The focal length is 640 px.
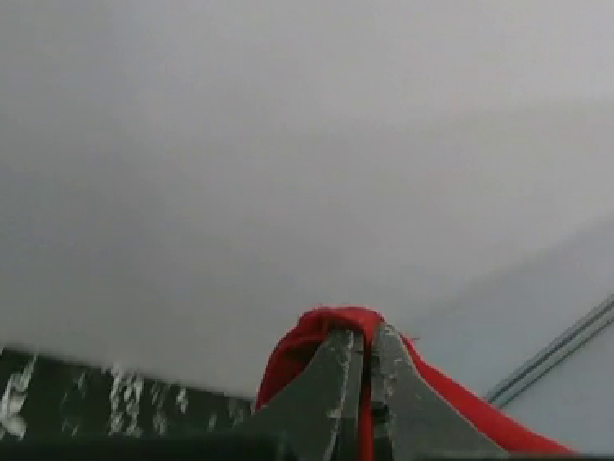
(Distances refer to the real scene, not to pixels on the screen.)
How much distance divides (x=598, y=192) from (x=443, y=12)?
15.10 inches

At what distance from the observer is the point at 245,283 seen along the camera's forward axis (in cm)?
79.3

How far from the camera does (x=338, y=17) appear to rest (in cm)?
58.3

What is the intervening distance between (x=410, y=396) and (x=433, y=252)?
754 mm

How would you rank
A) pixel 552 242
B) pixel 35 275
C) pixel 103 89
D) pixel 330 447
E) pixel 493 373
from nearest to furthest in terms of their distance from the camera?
pixel 330 447 < pixel 103 89 < pixel 35 275 < pixel 552 242 < pixel 493 373

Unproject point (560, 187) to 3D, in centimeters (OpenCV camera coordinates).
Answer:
(33.3, -5.7, 80.7)

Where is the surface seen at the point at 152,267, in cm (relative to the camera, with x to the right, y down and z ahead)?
(-17.2, 4.2, 73.8)

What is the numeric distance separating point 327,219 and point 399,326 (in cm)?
26.1

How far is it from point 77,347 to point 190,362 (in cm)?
14.5

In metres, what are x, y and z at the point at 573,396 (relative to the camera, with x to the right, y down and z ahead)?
(0.459, 0.285, 1.042)

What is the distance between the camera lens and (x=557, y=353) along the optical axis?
107.1cm

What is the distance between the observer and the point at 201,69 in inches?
23.18

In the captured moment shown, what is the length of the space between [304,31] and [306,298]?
1.212 feet

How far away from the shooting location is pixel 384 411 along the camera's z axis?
0.091 m

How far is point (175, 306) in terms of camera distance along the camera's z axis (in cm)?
79.1

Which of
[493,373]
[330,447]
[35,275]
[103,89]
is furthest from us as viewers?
[493,373]

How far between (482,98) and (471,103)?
0.014 m

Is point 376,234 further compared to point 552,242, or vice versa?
point 552,242

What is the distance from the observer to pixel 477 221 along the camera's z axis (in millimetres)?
814

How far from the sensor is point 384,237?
0.795 metres

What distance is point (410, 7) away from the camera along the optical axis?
0.592 metres

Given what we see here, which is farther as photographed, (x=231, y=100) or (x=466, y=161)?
(x=466, y=161)
